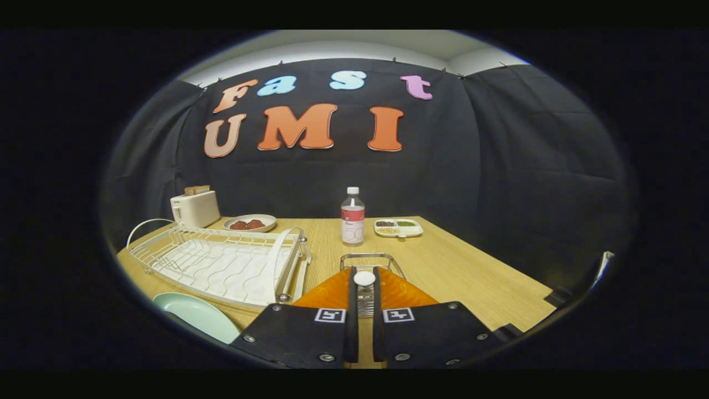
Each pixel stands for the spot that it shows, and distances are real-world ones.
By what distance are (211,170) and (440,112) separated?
3.830ft

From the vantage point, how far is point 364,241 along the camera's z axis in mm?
501

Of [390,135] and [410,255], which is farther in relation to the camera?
[390,135]

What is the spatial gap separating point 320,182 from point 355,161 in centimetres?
17.1

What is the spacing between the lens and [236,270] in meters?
0.287

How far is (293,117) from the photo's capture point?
64.8 centimetres

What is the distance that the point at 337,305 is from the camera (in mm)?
86

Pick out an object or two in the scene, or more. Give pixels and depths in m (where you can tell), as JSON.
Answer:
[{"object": "white dish rack", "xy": [221, 264], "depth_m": 0.298}, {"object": "wire basket", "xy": [369, 259]}, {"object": "white-tipped spoon", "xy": [364, 285]}, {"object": "table", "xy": [471, 271], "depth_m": 0.299}, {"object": "pale green plate", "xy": [196, 316]}]

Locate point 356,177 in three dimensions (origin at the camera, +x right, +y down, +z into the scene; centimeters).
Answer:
(-1.2, -13.5, 72.4)

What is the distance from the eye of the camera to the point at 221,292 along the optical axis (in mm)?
202

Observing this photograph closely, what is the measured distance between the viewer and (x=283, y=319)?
63mm

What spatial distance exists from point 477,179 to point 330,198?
0.703m

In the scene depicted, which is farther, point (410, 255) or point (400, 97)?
point (400, 97)

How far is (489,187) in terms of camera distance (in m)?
0.696

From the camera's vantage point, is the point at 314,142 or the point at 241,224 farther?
the point at 314,142

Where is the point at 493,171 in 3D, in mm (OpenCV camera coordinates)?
(623, -189, 664)

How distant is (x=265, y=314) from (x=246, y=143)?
0.835m

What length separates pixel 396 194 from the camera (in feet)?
2.477
